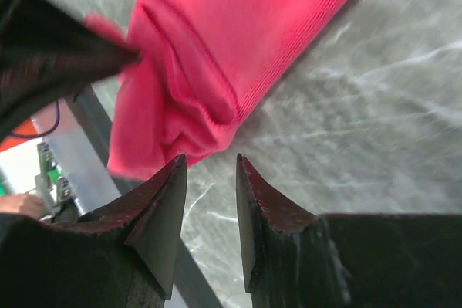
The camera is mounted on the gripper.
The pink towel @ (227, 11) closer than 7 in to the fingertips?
yep

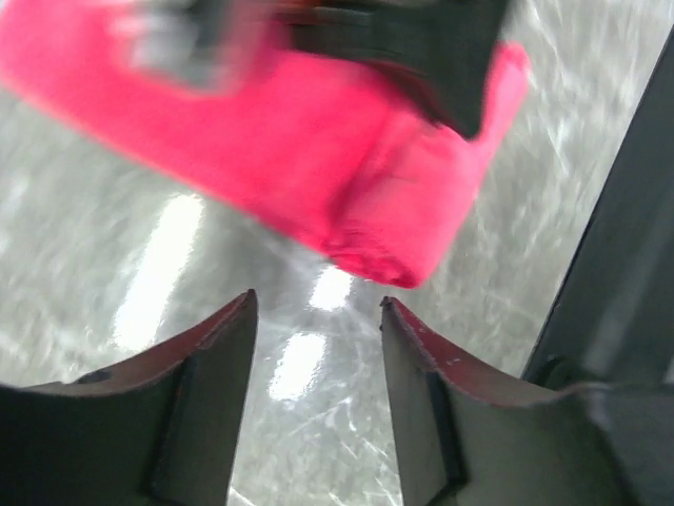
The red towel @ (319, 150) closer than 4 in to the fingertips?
nope

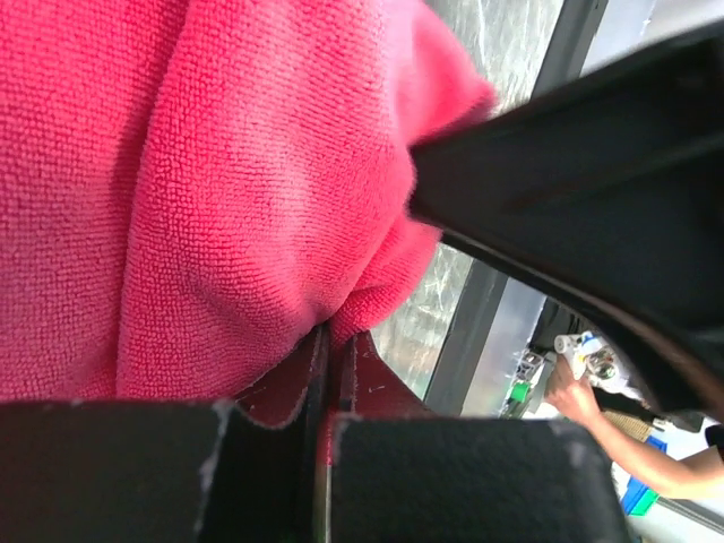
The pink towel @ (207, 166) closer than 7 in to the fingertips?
yep

